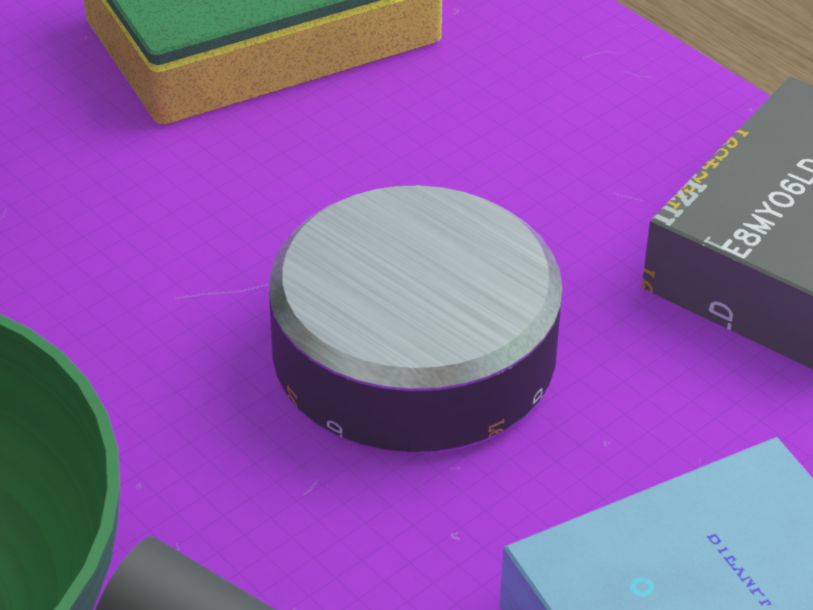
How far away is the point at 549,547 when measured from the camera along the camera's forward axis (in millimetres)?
514

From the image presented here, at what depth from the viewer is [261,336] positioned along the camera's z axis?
0.61 m

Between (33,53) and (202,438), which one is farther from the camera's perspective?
(33,53)

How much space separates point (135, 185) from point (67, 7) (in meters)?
0.10

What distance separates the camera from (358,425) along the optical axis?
0.56m

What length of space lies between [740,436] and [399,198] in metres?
0.12

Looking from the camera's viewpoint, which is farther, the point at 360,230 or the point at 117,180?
the point at 117,180

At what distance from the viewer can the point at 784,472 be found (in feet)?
1.75

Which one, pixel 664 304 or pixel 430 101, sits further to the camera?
pixel 430 101

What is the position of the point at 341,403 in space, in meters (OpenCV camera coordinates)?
(-0.018, 0.028, 0.560)

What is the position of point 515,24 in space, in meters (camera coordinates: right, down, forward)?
(0.040, -0.102, 0.722)

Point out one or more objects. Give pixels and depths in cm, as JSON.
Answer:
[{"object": "can", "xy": [414, 319], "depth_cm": 56.1}]

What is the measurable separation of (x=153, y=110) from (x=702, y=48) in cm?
112.6

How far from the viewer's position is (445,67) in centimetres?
70.3

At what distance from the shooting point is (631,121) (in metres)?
0.68

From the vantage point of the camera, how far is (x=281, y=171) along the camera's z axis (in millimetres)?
662

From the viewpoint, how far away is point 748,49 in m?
1.74

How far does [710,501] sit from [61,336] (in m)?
0.20
